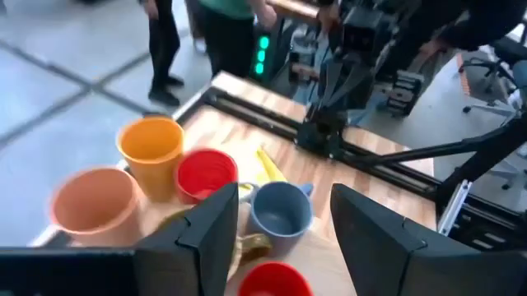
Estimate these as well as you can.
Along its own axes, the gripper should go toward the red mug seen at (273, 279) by 0.001 m to the left and 0.211 m down.
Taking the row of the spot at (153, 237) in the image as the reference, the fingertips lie above it.
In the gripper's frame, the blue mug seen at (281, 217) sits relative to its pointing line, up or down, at 0.189 m down.
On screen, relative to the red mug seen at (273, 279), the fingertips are higher.
